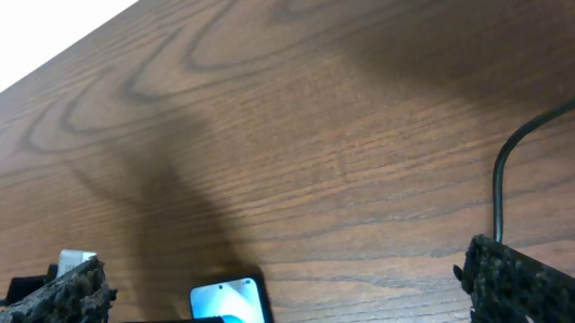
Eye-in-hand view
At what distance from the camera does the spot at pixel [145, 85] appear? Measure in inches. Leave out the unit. 14.8
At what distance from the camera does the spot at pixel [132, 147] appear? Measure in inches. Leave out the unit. 14.7
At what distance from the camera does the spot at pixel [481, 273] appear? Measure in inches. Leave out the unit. 3.4
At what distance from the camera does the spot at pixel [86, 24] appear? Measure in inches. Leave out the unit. 16.3
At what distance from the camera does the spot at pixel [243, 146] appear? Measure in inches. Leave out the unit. 12.4
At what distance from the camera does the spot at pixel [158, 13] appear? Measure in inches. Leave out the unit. 15.0
